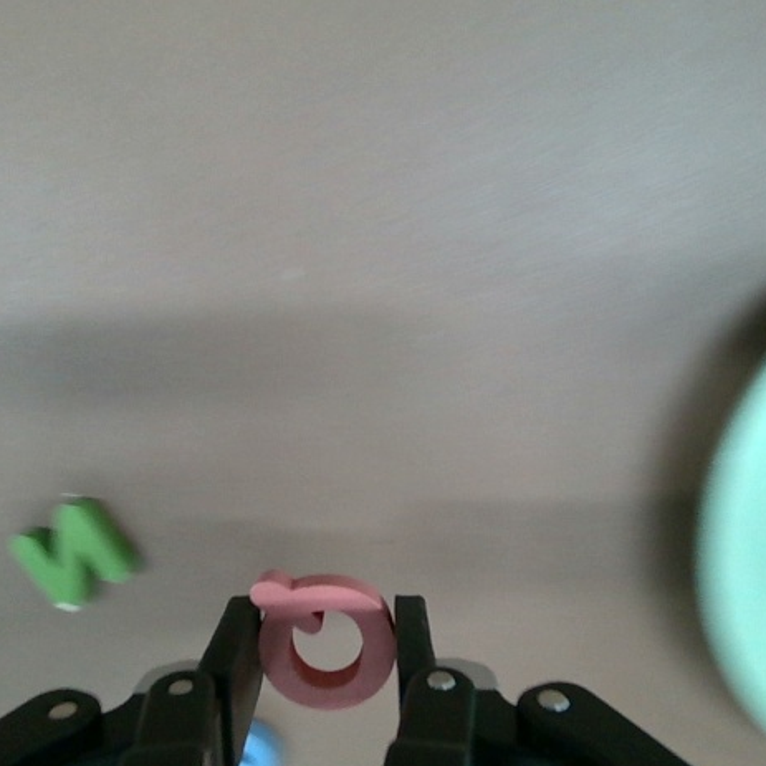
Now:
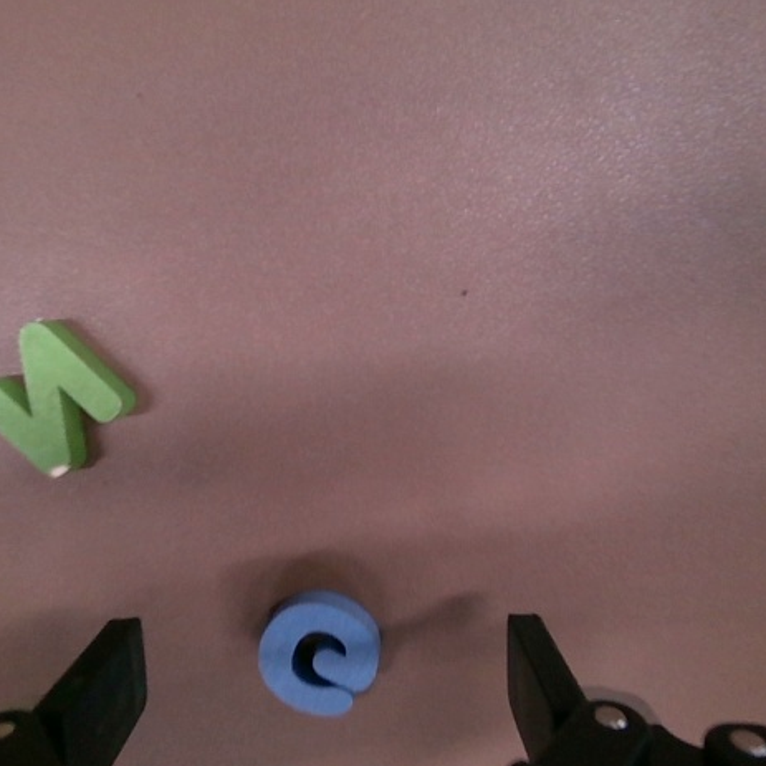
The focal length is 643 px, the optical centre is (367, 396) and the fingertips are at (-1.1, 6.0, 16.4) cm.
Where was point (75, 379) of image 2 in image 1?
[91, 549]
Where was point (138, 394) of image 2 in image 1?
[133, 563]
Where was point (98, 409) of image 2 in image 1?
[103, 572]
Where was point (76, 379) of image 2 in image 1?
[92, 549]
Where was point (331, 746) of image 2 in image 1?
out of view
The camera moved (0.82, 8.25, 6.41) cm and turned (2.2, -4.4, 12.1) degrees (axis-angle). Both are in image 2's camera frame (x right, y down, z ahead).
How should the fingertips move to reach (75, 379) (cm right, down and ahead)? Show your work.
Match in image 1: (91, 549)
Lens distortion: small
Without the rotation = (91, 549) rotated by (-2.2, 4.4, -12.1) degrees = (184, 619)
Shift in y = 619 - 379 = 240 px
Pixels from centre = 619 - 396 = 223 px
Depth = (focal length * move down - pixels from centre * move ahead) / shift = (643 * 8.25 - 223 * 6.41) / 240 = (5304.75 - 1429.43) / 240 = 3875.32 / 240 = 16.1 cm
Right of the camera = (x - centre x) * depth / focal length = (75 - 367) * 16.1 / 643 = -7.3 cm
Down from the camera = (y - centre y) * depth / focal length = (379 - 396) * 16.1 / 643 = -0.4 cm
From the fingertips = (right, down, depth) - fingertips = (-7.3, -0.4, 16.1) - (-1.1, 6.0, 16.4) = (-6.2, -6.4, -0.3) cm
Is that point where the fingertips would close? no
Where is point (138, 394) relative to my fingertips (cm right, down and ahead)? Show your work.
Match in image 1: (133, 563)
Lens distortion: small
Without the rotation = (133, 563) rotated by (-2.2, 4.4, -12.1) degrees = (227, 625)
Shift in y = 625 - 394 = 231 px
Pixels from centre = 625 - 396 = 229 px
Depth = (focal length * move down - pixels from centre * move ahead) / shift = (643 * 8.25 - 229 * 6.41) / 231 = (5304.75 - 1467.89) / 231 = 3836.86 / 231 = 16.6 cm
Right of the camera = (x - centre x) * depth / focal length = (138 - 367) * 16.6 / 643 = -5.9 cm
Down from the camera = (y - centre y) * depth / focal length = (394 - 396) * 16.6 / 643 = -0.1 cm
From the fingertips = (right, down, depth) - fingertips = (-5.9, -0.1, 16.6) - (-1.1, 6.0, 16.4) = (-4.8, -6.1, 0.2) cm
Is that point where the fingertips would close? no
